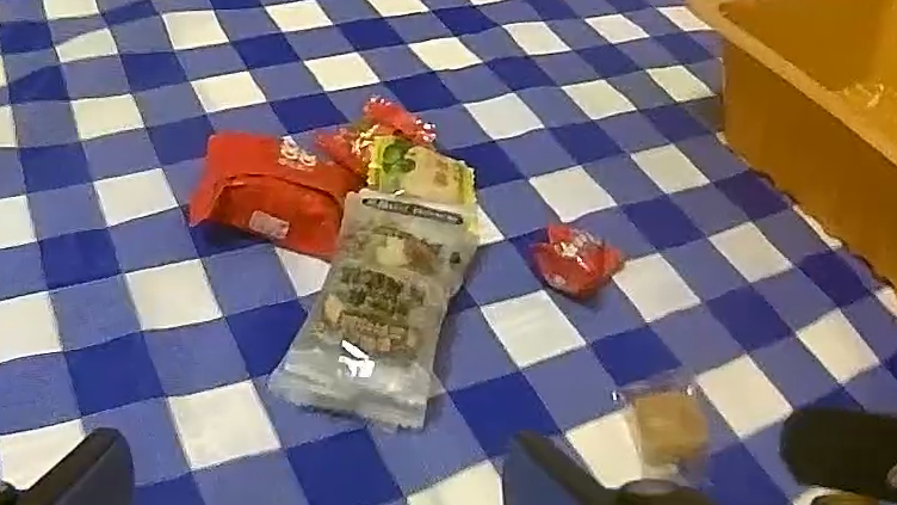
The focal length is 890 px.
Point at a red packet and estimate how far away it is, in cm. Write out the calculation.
Position in the image: (261, 188)
Endpoints: (204, 173), (342, 208)
Span in pixels = sqrt((342 - 204)^2 + (208 - 173)^2) = 142 px
Actual span: about 5.2 cm
Distance from the camera = focal length * actual span / span in pixels = 890 * 5.2 / 142 = 32.6 cm
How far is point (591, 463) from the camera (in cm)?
25.5
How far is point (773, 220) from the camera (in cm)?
34.5
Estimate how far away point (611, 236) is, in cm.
33.3
